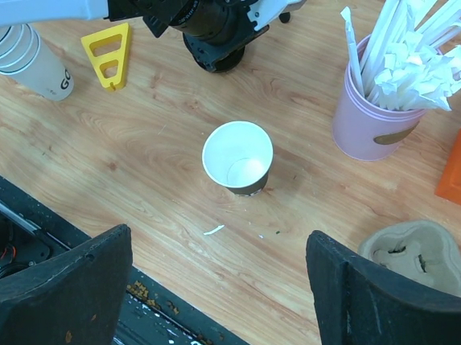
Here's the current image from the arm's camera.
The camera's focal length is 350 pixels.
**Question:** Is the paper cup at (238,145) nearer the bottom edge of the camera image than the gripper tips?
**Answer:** no

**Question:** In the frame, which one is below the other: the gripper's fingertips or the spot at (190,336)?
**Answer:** the spot at (190,336)

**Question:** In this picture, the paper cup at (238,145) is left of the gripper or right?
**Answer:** right

